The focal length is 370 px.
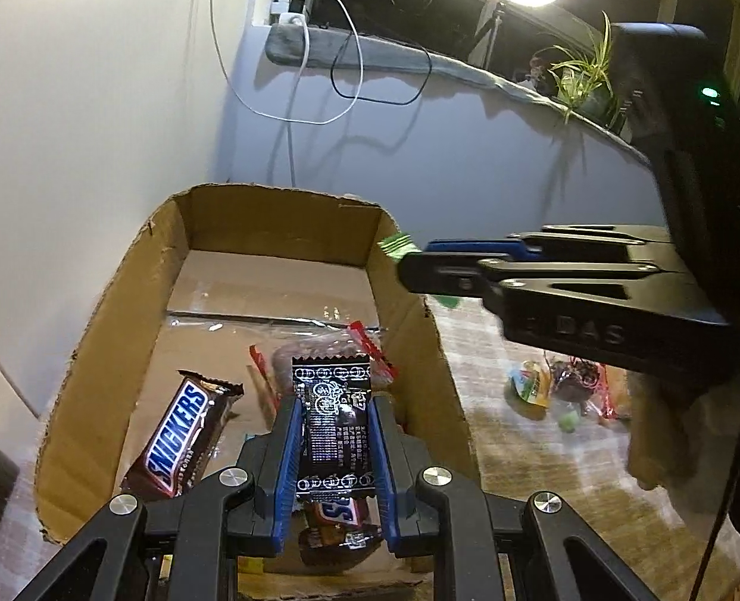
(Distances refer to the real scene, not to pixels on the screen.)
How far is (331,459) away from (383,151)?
673mm

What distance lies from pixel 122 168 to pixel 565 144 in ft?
2.67

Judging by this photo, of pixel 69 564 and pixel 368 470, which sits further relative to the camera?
pixel 368 470

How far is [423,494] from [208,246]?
271 millimetres

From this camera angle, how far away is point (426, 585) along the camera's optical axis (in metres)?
0.14

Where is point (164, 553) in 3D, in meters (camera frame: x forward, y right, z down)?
(0.058, -0.044, 0.057)

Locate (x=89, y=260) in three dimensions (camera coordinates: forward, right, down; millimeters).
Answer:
(219, -213, -33)

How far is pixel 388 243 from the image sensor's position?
0.18 m

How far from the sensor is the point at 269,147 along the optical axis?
659 mm

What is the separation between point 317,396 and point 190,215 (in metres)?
0.21

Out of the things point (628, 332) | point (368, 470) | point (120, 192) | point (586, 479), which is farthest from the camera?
point (120, 192)

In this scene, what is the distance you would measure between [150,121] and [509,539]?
39.2 cm

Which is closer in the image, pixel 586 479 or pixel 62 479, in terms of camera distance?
pixel 62 479

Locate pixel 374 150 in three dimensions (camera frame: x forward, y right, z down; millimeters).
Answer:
(683, 14, -295)

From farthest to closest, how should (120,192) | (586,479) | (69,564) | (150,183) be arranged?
(150,183) > (120,192) > (586,479) > (69,564)

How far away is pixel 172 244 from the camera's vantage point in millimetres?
244

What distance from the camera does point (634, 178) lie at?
2.380 feet

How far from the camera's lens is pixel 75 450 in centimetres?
10.8

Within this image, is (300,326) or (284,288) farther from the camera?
(284,288)

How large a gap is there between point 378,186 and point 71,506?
0.73m

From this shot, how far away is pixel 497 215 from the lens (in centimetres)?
79.2

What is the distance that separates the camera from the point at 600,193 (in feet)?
2.48

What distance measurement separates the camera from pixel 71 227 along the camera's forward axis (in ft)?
0.61
